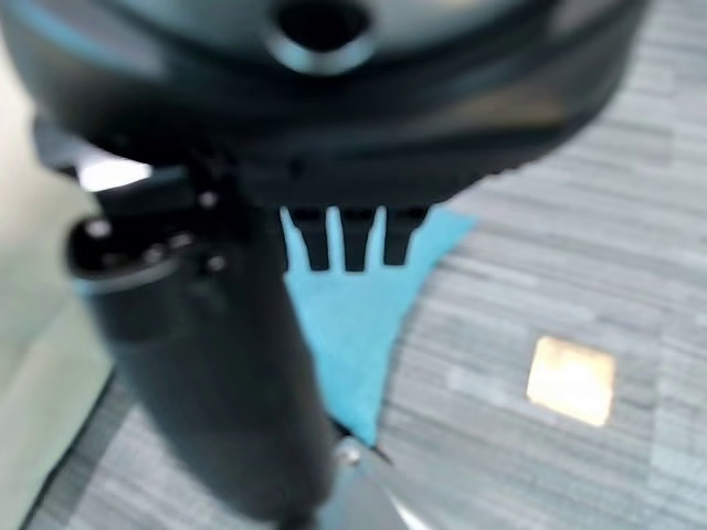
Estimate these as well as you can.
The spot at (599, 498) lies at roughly 0.48 m from the camera.
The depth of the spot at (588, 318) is 0.58 m.
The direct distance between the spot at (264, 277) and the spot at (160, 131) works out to 0.03 m.
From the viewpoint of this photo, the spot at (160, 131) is 0.05 m away.
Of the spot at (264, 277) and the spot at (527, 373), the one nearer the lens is the spot at (264, 277).
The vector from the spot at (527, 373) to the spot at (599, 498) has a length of 0.19 m.
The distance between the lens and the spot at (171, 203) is 0.06 m.
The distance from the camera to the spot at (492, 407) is 0.54 m.
